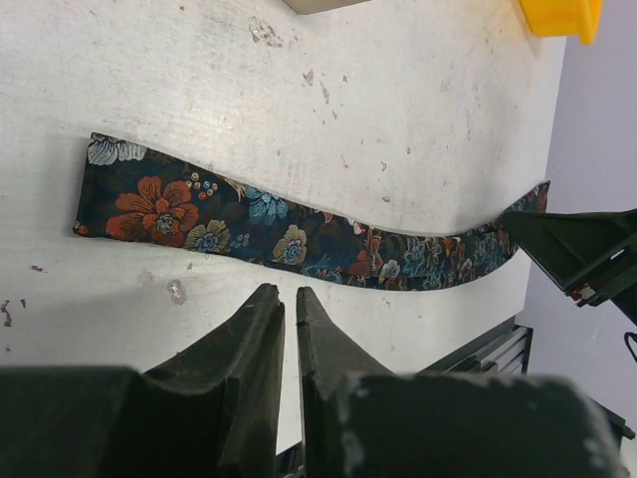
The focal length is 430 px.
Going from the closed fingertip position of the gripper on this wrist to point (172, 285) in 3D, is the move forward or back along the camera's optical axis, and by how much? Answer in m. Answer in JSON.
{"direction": "forward", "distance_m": 0.029}

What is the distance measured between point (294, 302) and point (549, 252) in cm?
23.7

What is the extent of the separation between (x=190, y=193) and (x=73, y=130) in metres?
0.047

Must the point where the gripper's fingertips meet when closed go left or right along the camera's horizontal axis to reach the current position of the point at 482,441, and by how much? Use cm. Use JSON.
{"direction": "right", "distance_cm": 2.2}

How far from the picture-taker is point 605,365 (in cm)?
70.5

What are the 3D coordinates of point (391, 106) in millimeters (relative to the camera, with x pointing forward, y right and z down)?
(296, 50, -90)

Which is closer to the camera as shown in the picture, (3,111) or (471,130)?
(3,111)

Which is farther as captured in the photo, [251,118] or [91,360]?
[251,118]

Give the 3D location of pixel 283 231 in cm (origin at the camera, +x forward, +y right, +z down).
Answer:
(21.7, -1.8, -0.4)

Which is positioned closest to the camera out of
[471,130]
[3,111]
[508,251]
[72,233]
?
[3,111]

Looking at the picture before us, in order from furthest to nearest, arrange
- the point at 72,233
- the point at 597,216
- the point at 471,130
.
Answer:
1. the point at 471,130
2. the point at 597,216
3. the point at 72,233

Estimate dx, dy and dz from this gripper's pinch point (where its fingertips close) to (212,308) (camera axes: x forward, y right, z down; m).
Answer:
(0.048, -0.038, 0.013)

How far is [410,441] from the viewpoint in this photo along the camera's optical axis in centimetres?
3.1

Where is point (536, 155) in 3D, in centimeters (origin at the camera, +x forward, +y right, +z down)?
(63.7, 31.8, -12.1)

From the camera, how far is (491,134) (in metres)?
0.464

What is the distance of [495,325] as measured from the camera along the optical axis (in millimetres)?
596

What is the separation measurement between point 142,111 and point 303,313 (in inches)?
3.95

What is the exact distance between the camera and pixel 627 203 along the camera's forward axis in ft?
2.228

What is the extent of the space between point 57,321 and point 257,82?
130mm

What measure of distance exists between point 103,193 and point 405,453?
143 mm

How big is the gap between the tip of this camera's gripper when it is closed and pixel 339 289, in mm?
134

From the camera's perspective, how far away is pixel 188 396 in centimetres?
4.2

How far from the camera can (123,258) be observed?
0.523 ft

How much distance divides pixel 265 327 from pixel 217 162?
10.5cm

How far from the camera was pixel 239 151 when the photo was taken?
197mm

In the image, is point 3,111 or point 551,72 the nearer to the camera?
point 3,111

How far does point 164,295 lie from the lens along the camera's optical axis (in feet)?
0.578
